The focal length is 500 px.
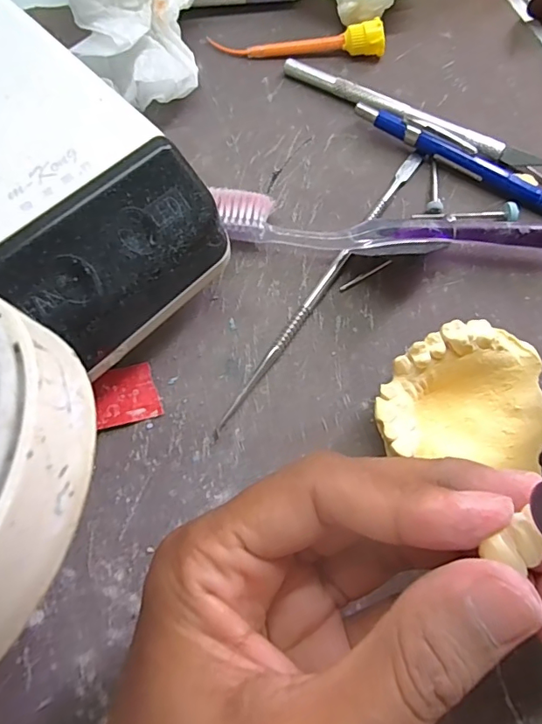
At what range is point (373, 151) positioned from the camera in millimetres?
220

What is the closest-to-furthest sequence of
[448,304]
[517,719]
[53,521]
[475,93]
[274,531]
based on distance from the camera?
[53,521] < [274,531] < [517,719] < [448,304] < [475,93]

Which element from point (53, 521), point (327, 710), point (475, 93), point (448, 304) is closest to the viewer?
point (53, 521)

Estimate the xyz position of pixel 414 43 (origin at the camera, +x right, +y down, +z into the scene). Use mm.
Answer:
(78, -174, 239)

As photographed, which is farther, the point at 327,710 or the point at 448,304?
the point at 448,304

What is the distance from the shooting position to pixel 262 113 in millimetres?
227

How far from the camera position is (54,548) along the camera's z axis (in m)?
0.07

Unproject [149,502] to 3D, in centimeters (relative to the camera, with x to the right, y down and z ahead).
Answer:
(-4.0, 4.6, 18.6)

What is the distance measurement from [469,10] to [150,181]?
0.23 meters

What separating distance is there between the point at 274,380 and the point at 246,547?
2.97 inches

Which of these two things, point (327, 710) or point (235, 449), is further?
point (235, 449)

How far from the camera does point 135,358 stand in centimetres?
19.7

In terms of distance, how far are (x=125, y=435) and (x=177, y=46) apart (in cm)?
17.4

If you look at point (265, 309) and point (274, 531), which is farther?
point (265, 309)

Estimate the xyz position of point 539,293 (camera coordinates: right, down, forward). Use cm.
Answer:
(11.6, -3.0, 20.0)

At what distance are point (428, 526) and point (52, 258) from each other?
0.12m

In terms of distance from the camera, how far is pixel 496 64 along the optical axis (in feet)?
0.77

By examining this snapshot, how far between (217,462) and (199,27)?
0.719 feet

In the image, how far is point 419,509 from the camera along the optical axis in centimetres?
11.3

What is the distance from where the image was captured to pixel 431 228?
19.2 centimetres

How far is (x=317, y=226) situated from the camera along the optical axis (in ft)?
0.69

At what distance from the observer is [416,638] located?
106 millimetres

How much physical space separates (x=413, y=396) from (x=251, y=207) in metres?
0.10
